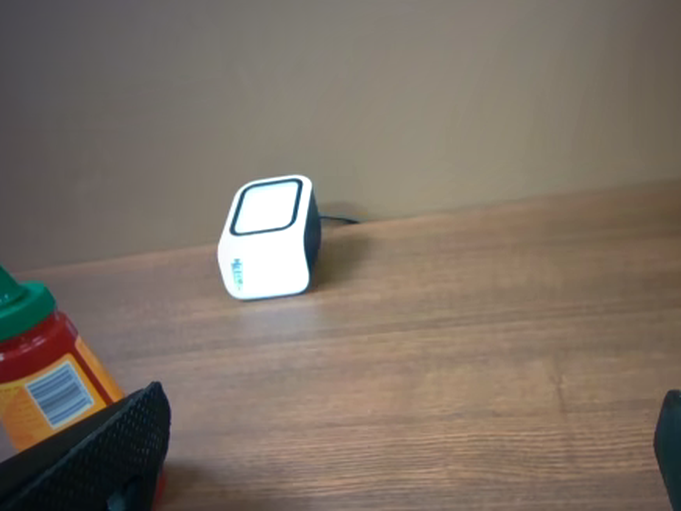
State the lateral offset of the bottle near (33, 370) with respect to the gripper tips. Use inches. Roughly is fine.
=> left by 5
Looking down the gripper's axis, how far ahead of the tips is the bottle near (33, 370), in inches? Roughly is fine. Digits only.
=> 2
